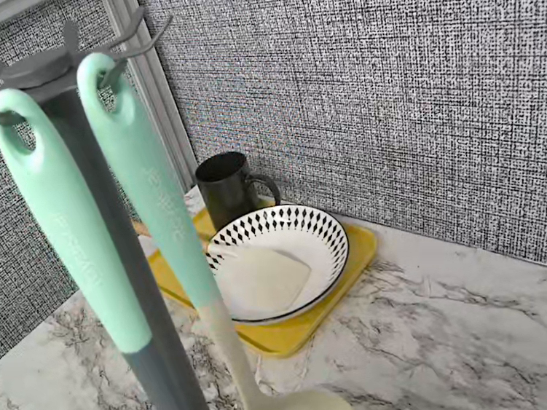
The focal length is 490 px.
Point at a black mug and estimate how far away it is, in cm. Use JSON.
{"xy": [221, 176], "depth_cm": 78.3}
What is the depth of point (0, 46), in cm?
72.0
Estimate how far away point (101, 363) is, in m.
0.668
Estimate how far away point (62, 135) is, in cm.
16.6
